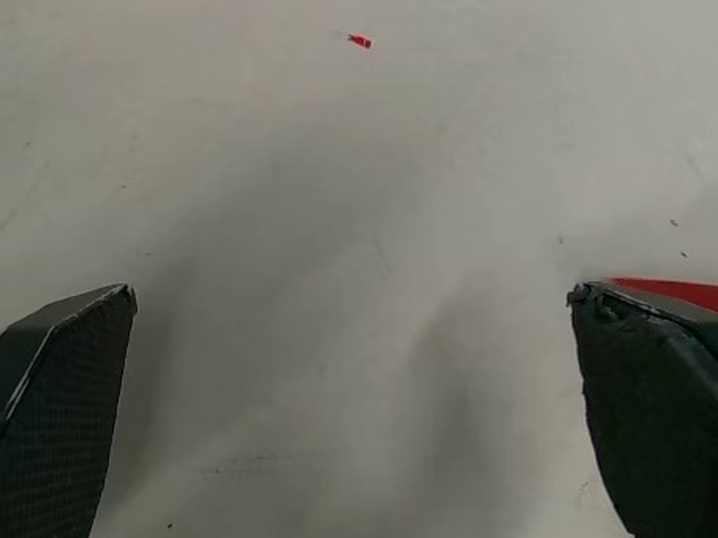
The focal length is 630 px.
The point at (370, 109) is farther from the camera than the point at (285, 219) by 2.7 centimeters.
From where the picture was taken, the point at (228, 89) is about 15.8 centimeters away.
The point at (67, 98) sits 14.0 centimeters from the camera.
